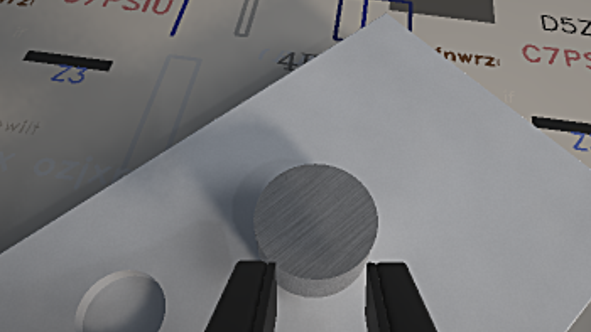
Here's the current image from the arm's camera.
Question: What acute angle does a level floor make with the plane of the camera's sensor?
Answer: Approximately 30°

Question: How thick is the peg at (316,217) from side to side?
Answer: Approximately 3.8 centimeters

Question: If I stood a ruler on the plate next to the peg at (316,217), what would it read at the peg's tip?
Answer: Approximately 2.0 centimeters

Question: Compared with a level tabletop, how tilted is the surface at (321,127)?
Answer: Approximately 0°

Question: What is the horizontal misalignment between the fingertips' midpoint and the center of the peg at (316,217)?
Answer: Approximately 2.6 centimeters

